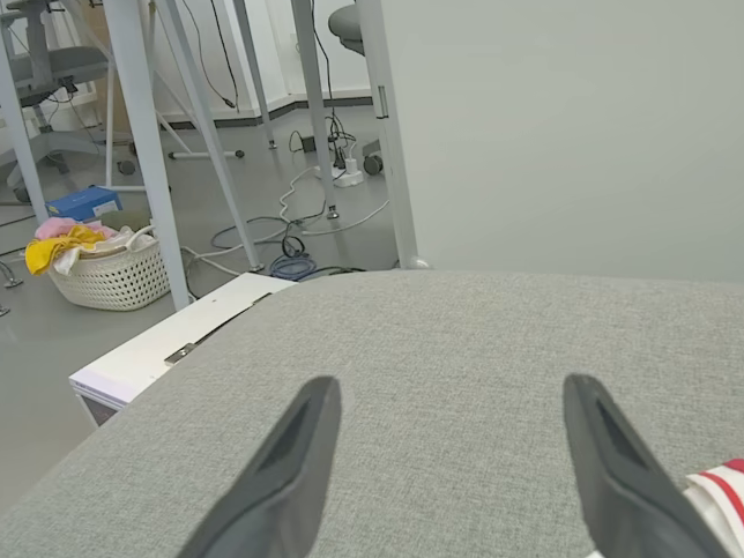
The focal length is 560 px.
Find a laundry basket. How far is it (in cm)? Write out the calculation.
Location: (118, 281)
Endpoints: (103, 255), (113, 310)
Span in pixels = √((113 - 103)² + (310 - 255)²) = 56 px
Physical span ≈ 12.9 cm
Distance = focal length × physical span / span in pixels = 560 × 12.9 / 56 = 129.0 cm
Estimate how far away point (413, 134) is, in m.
0.65
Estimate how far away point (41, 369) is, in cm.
117.3
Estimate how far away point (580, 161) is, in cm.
59.3
